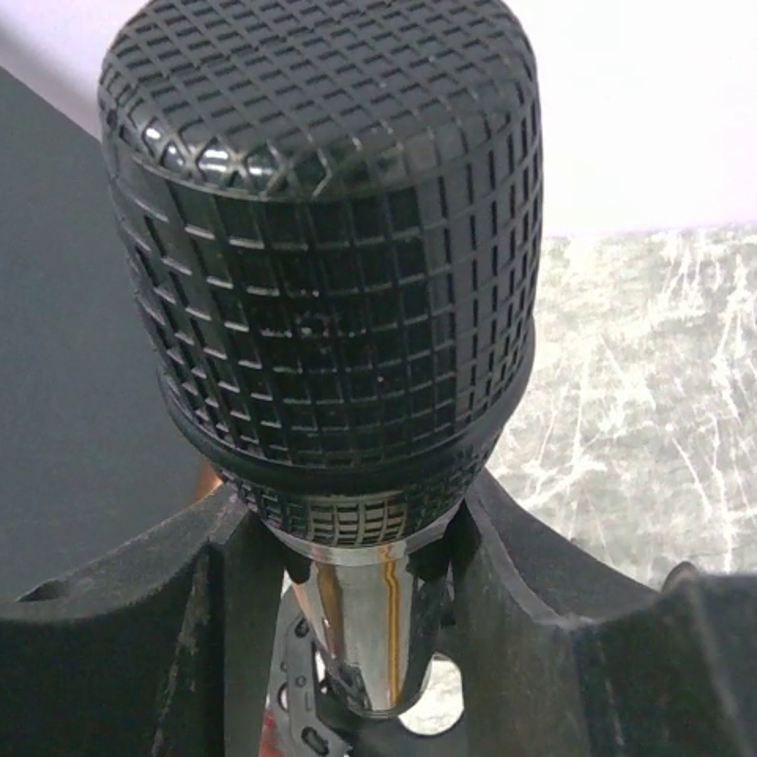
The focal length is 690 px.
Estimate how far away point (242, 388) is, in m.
0.072
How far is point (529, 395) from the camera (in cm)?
51.2
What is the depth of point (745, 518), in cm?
45.0
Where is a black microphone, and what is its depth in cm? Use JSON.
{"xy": [320, 267], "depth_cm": 6.1}
